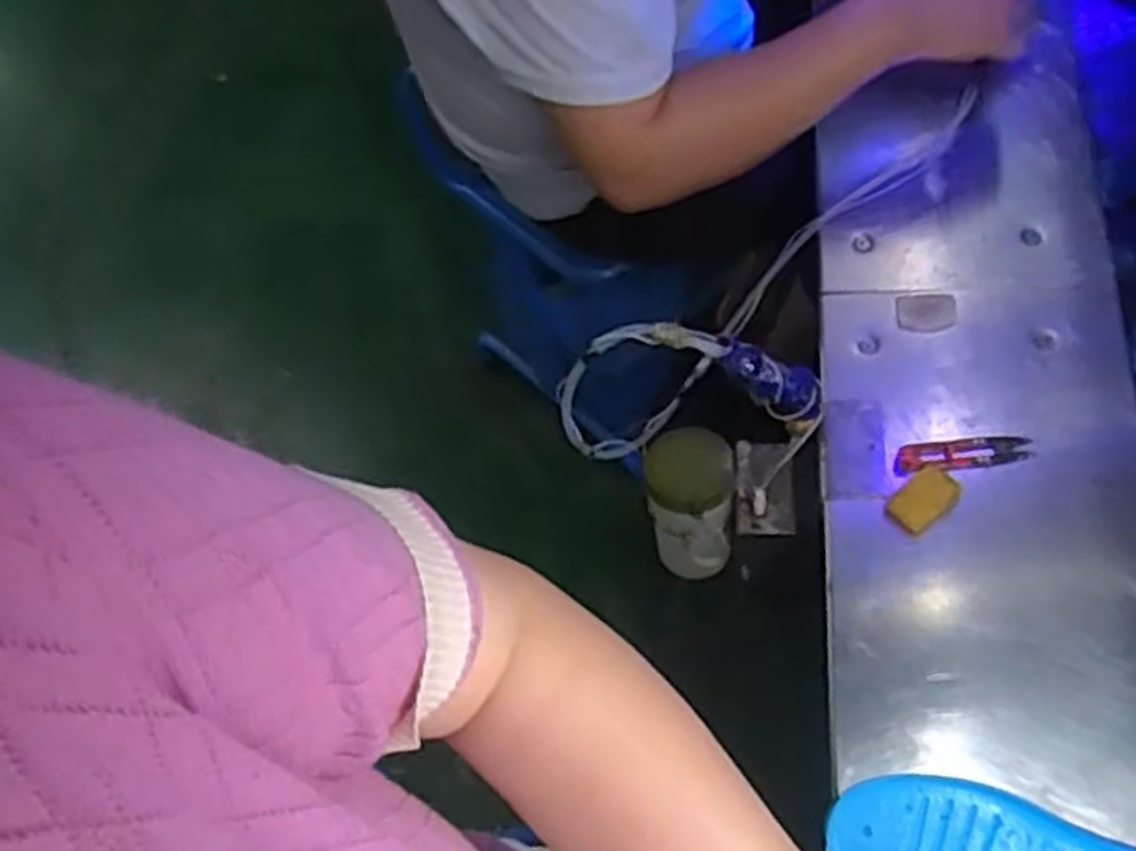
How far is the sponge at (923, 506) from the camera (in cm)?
71.2
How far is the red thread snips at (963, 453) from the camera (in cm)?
72.6
